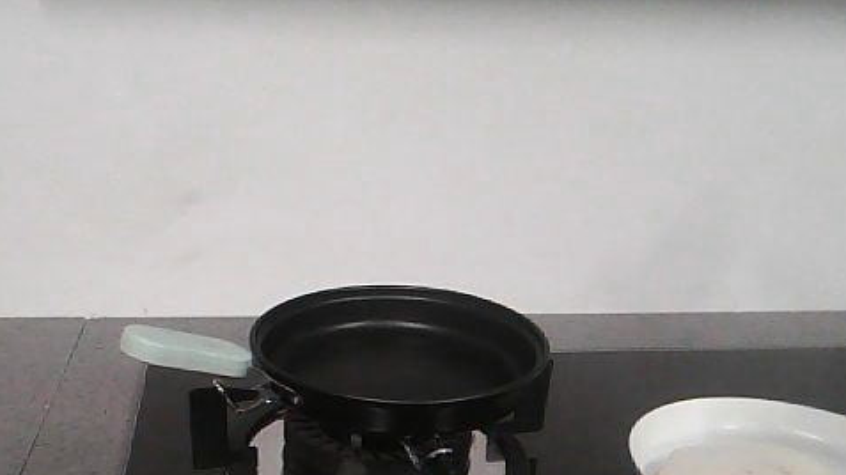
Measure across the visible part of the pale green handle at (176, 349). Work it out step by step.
Physical size ~ 6.2 cm
Opposite edges: (121, 340), (250, 361)
Apparent size = sqrt((250 - 121)**2 + (361 - 340)**2) = 131 px
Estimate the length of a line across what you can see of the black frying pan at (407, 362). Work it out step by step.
Physical size ~ 21.8 cm
Opposite edges: (124, 350), (548, 366)
Apparent size = sqrt((548 - 124)**2 + (366 - 350)**2) = 424 px
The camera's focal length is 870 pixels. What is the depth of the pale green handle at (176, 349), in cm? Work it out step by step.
Distance from the camera = focal length * physical size / apparent size = 870 * 6.2 / 131 = 41.2 cm
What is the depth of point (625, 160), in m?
0.740
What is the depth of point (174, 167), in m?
0.703
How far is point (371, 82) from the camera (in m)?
0.690
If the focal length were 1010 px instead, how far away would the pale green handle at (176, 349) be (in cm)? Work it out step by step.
Distance from the camera = focal length * physical size / apparent size = 1010 * 6.2 / 131 = 47.8 cm
